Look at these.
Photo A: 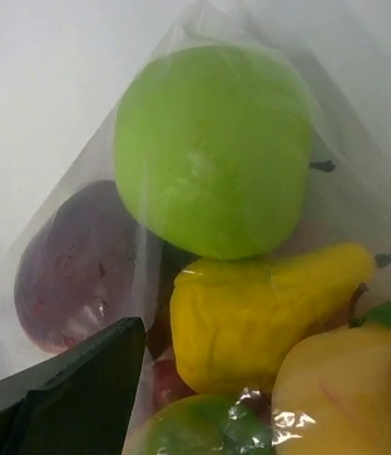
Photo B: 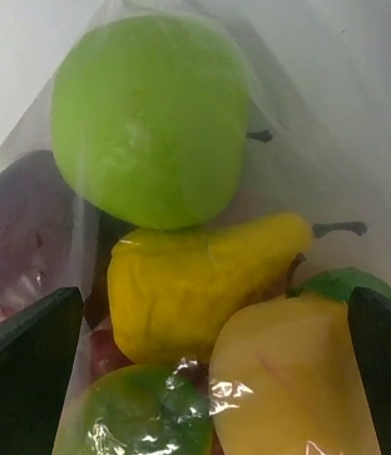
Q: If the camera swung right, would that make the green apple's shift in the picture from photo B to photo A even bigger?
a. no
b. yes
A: a. no
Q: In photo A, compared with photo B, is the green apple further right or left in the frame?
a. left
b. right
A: b. right
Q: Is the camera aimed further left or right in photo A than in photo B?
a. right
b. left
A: b. left
